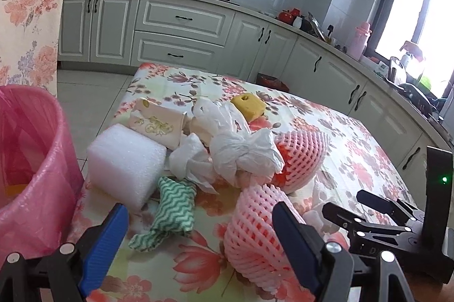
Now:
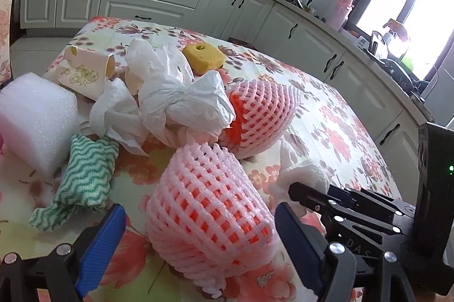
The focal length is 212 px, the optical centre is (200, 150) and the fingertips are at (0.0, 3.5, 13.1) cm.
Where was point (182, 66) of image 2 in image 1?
[241, 122]
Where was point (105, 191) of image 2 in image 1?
[193, 220]
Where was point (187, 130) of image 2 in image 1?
[251, 175]
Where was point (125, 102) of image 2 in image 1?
[201, 153]
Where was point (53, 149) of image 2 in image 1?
[146, 188]
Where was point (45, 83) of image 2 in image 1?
[137, 135]
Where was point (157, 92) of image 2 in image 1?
[227, 146]
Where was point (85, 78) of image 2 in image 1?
[160, 129]
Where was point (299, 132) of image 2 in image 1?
[329, 168]
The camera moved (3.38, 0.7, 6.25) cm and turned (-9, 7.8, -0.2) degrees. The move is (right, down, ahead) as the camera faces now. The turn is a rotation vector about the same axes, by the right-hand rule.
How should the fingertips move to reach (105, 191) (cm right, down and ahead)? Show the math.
Same point in image 1: (193, 220)
Lens distortion: too large to triangulate
Depth by eye ≈ 13.8 cm
Right of the camera ≈ -6.8 cm
Down from the camera ≈ 2.9 cm
From the fingertips = (right, down, depth) − fingertips = (-6.8, 2.9, 13.8) − (0.0, 3.5, 13.1) = (-6.8, -0.6, 0.7) cm
Would the fingertips close on that exact spot? no
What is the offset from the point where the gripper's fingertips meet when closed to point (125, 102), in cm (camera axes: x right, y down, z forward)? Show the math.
Same point in image 1: (201, 153)
Lens distortion: too large to triangulate
Depth by eye ≈ 17.1 cm
Right of the camera ≈ -6.4 cm
Down from the camera ≈ -4.1 cm
From the fingertips = (right, down, depth) − fingertips = (-6.4, -4.1, 17.1) − (0.0, 3.5, 13.1) = (-6.4, -7.6, 4.0) cm
Would the fingertips close on that exact spot? no
